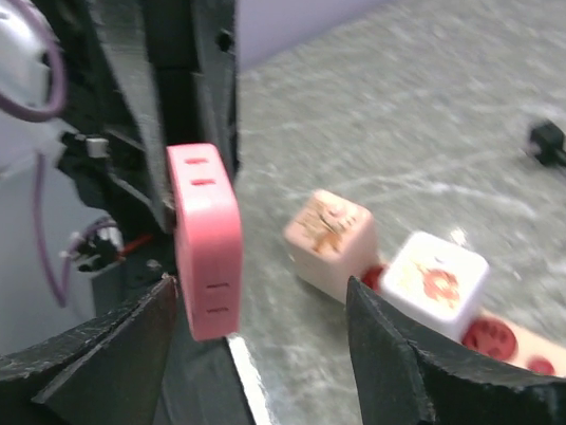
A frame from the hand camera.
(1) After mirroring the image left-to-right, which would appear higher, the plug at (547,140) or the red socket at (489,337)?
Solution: The plug.
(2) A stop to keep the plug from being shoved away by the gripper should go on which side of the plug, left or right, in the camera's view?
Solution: Right.
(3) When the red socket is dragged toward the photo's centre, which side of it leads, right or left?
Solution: Left.
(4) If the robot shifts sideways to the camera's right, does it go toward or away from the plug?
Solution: Toward.
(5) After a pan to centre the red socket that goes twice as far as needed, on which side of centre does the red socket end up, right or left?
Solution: Left.
